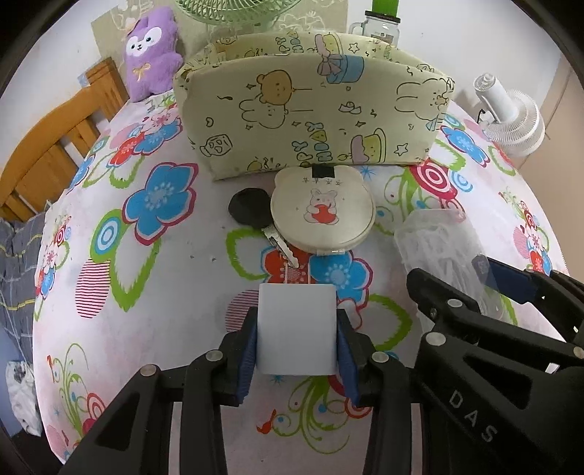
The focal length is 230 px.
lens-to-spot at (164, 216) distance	6 inches
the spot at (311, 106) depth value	5 inches
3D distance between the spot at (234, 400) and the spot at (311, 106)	6 inches
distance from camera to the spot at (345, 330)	4 inches
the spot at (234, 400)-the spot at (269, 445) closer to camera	the spot at (234, 400)
